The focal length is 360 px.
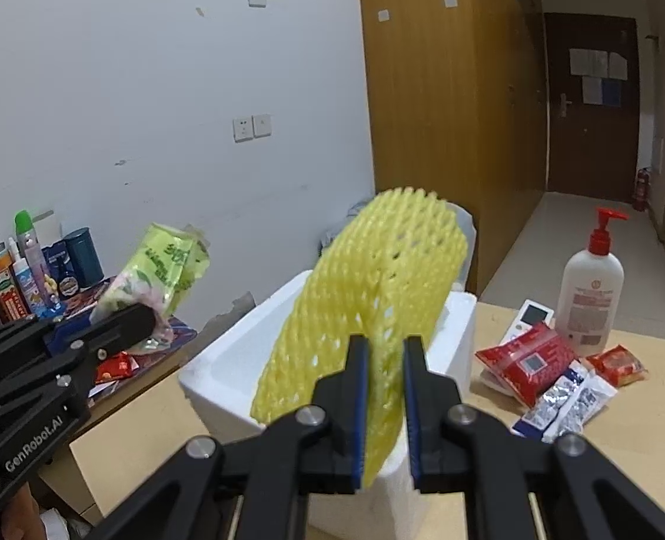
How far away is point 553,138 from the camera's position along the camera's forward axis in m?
3.167

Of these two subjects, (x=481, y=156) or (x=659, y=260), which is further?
(x=659, y=260)

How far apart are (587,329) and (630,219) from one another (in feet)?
10.818

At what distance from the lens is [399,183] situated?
72.20 inches

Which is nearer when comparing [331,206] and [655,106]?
[331,206]

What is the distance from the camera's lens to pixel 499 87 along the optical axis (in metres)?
1.591

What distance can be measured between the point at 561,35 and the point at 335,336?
417.4 cm

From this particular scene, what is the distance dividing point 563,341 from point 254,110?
1.241 m

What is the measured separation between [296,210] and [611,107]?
3444 mm

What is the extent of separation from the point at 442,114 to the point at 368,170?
19.85 inches

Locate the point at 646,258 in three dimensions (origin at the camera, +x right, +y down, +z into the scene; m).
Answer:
(2.239, -0.053, 1.868)

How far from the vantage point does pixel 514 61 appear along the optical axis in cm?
178.1

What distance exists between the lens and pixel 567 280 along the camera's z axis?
14.36 inches

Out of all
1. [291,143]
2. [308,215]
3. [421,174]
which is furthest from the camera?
[421,174]

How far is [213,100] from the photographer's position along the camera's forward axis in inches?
42.99

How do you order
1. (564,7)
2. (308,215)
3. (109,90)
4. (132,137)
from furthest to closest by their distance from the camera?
1. (564,7)
2. (308,215)
3. (132,137)
4. (109,90)

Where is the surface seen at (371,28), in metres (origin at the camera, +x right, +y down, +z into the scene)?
(0.157, -1.214, 1.517)

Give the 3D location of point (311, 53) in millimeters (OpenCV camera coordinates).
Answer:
(-121, -924, 1355)

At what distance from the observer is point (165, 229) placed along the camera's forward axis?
193 mm

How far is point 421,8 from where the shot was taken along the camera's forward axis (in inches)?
51.81

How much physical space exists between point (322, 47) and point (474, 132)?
790 mm

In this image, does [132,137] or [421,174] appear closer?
[132,137]

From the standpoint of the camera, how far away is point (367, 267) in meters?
0.133
